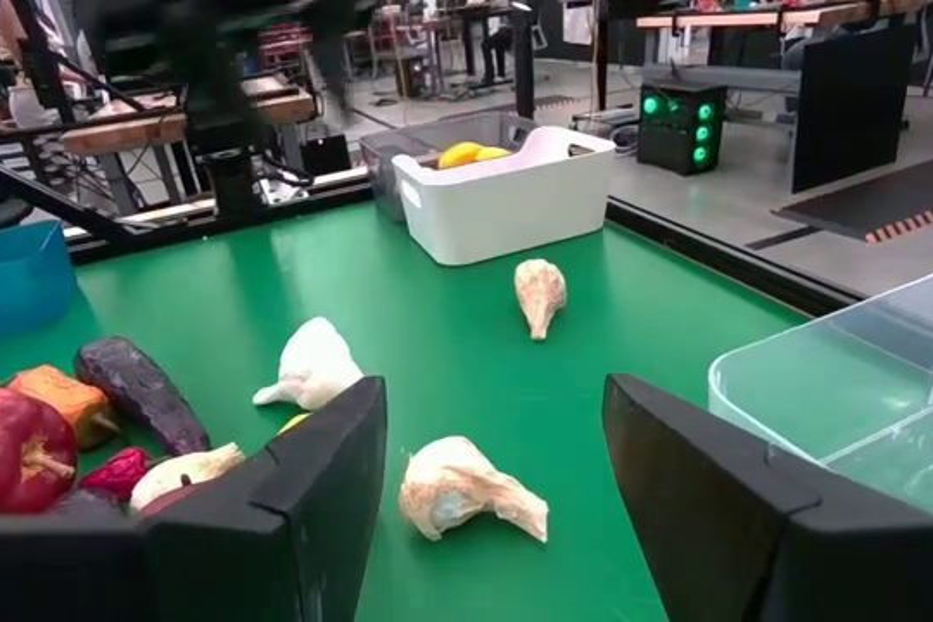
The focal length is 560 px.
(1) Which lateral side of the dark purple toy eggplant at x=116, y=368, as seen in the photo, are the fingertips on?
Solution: Right.
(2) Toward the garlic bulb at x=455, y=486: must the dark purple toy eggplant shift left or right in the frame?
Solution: Right.
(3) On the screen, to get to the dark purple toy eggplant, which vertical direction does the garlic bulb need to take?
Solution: Up.
